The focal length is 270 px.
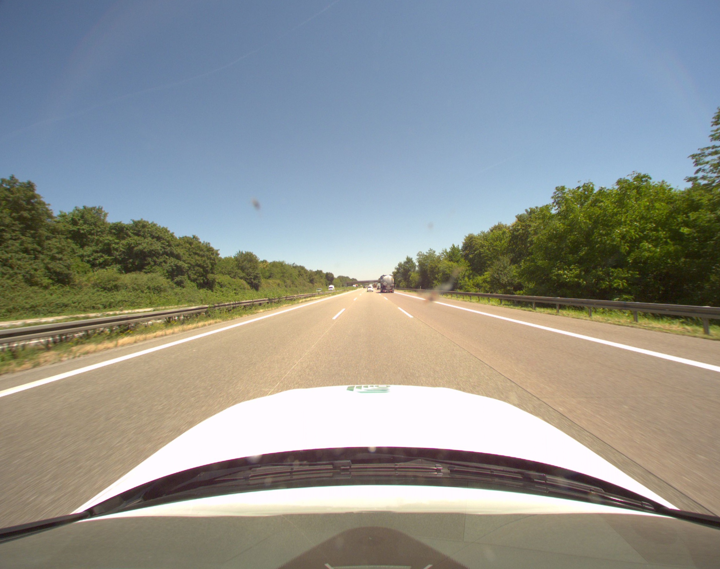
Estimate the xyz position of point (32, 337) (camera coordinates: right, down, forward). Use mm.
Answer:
(-7906, 1292, 6411)

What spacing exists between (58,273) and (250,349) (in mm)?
37093

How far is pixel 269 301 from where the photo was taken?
855 inches

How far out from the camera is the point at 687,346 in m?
6.11

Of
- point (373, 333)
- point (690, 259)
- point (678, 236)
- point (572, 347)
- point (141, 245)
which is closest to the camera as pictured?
point (572, 347)

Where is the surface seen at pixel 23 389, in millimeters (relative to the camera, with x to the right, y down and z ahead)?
(-5415, 1664, 4269)

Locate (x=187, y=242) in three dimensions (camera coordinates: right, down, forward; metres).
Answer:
(-34.57, -7.77, 52.30)

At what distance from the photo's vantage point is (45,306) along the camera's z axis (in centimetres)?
2466

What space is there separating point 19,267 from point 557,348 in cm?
4765

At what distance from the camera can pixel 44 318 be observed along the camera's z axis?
269 inches

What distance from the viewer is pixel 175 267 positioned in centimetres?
4458

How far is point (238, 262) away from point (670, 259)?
75.4 m

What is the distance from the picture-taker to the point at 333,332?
29.3ft

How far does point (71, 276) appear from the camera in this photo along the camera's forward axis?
29.5m

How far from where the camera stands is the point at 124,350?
6945mm

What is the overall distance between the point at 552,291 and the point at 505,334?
39.3 ft

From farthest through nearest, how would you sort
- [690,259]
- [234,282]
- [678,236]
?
[234,282]
[690,259]
[678,236]

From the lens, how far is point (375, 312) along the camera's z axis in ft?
51.0

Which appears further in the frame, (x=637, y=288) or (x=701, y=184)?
(x=637, y=288)

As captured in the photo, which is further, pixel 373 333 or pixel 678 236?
pixel 678 236

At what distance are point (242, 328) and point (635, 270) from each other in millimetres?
23701

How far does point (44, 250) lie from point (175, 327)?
33857 mm

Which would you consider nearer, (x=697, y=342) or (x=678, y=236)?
(x=697, y=342)
